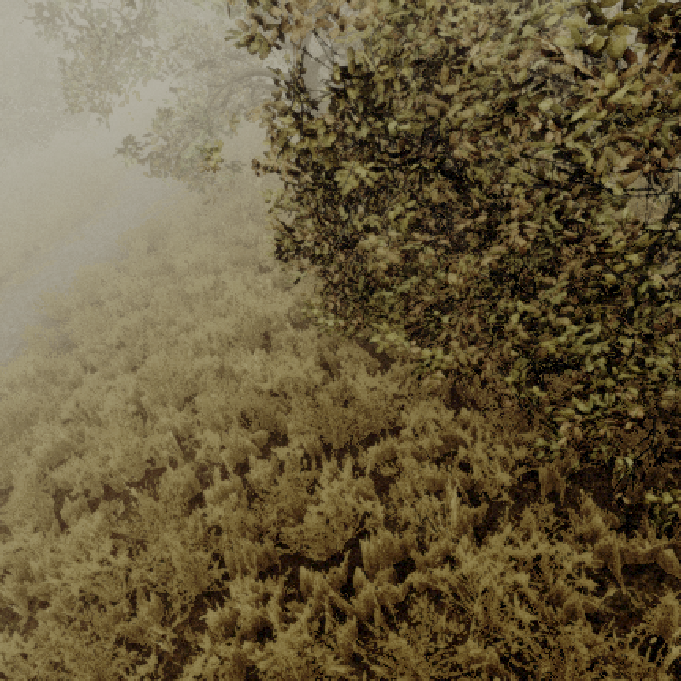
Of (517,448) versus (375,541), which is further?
(517,448)

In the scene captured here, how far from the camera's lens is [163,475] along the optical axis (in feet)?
17.2

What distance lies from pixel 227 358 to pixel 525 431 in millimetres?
3750

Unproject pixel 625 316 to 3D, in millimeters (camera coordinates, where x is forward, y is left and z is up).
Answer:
(3778, -2034, 183)

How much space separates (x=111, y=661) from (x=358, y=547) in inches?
80.3

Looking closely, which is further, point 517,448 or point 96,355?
point 96,355

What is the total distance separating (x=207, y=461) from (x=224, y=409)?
0.61m

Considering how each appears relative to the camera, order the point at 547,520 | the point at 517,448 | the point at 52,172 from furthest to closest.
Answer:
the point at 52,172
the point at 517,448
the point at 547,520

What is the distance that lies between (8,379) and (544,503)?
7190 mm

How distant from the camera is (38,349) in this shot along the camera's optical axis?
8135 millimetres

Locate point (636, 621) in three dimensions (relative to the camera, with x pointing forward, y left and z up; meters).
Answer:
(3.52, -1.93, -1.85)

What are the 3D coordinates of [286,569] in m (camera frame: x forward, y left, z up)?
(4.34, 0.48, -1.95)

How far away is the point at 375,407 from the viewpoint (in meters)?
5.23

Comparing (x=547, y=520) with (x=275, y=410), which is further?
(x=275, y=410)

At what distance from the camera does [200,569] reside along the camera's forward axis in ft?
13.6

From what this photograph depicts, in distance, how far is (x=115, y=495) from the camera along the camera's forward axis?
548 cm

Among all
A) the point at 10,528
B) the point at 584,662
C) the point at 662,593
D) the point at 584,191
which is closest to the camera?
the point at 584,191

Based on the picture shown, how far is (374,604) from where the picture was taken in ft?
12.7

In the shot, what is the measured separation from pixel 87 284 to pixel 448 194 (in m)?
9.00

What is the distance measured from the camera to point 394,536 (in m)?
4.35

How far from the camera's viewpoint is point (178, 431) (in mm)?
5980

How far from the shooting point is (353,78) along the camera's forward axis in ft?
7.61

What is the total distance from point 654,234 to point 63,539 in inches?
198
